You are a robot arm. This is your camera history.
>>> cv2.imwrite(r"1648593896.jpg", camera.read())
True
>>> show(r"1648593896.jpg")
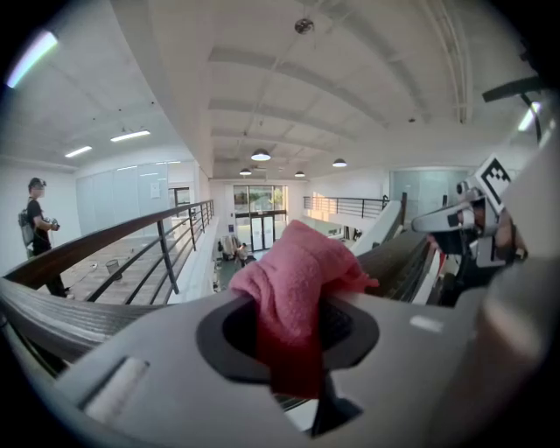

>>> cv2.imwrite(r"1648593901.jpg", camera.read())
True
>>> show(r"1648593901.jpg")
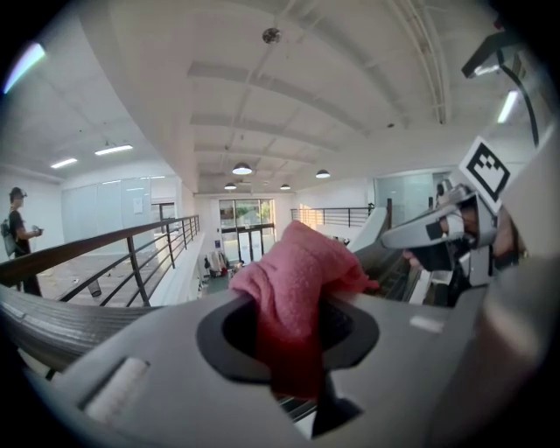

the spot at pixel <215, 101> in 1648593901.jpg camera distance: 229 cm
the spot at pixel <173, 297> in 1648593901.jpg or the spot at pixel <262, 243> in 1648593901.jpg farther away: the spot at pixel <262, 243> in 1648593901.jpg
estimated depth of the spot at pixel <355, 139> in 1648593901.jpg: 427 cm
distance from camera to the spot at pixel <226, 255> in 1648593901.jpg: 708 cm
